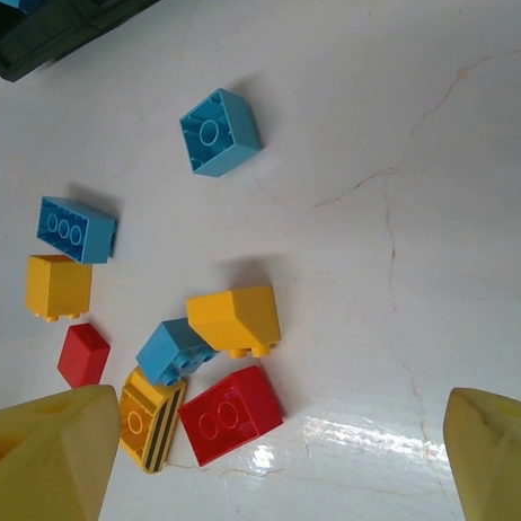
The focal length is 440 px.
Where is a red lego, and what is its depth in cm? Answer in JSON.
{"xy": [235, 413], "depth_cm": 21.3}
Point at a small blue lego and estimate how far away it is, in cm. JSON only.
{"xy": [219, 129], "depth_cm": 21.9}
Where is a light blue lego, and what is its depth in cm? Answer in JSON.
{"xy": [71, 227], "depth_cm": 29.8}
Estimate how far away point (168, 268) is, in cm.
27.2
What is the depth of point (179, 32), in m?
0.265
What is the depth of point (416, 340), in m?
0.183
